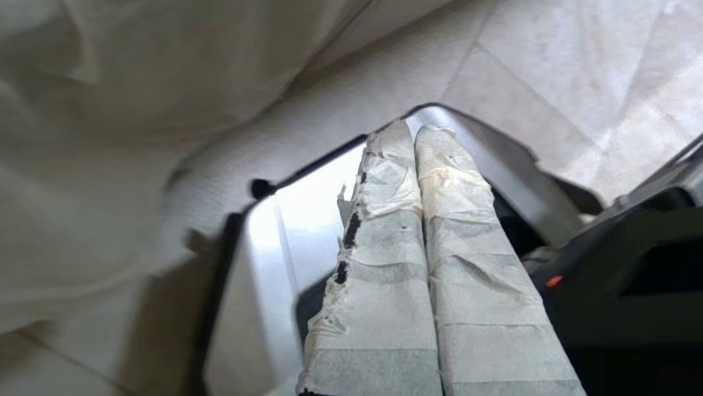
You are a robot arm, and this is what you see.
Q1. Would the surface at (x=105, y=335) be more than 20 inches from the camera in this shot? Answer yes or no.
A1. yes

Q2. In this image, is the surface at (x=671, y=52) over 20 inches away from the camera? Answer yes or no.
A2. yes

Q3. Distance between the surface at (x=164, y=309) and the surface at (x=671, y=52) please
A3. 43.8 inches

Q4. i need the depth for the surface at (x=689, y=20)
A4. 48.6 inches

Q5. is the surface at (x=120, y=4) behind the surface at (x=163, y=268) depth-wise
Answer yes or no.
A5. no

